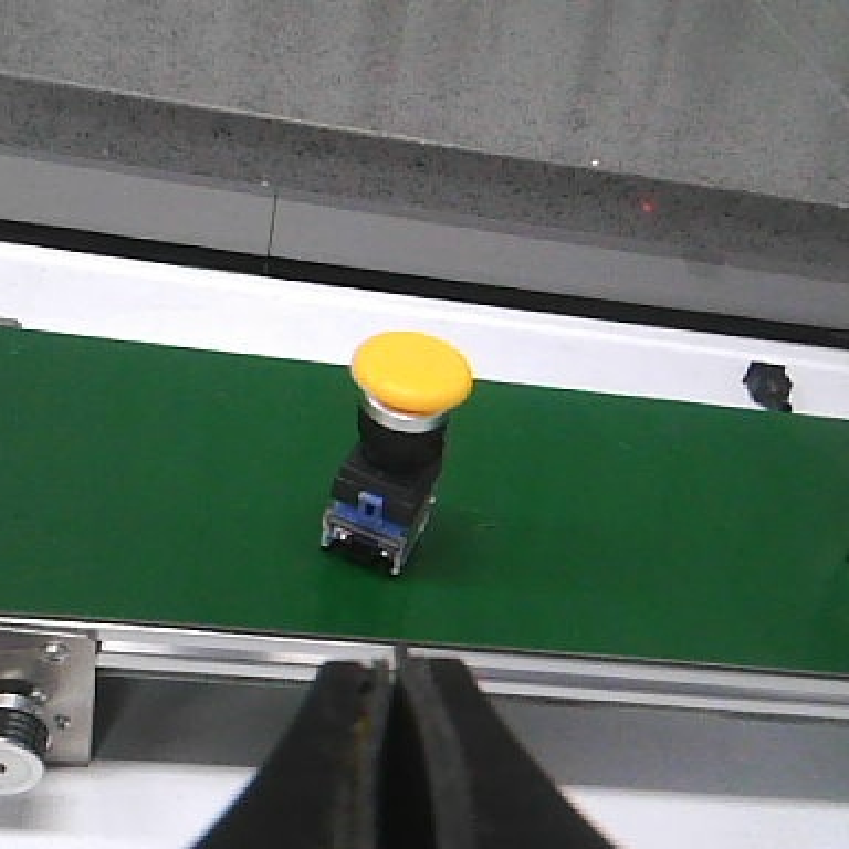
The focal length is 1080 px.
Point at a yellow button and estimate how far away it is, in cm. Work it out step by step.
Location: (416, 374)
Edge pixels: (352, 373), (469, 373)
Size in the image = 469 − 352 = 117 px
Actual size ≈ 3.6 cm
Depth = focal length × actual size / size in the image = 1080 × 3.6 / 117 = 33.2 cm
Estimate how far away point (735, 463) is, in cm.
45.1
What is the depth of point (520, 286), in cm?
64.8
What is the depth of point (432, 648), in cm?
35.0
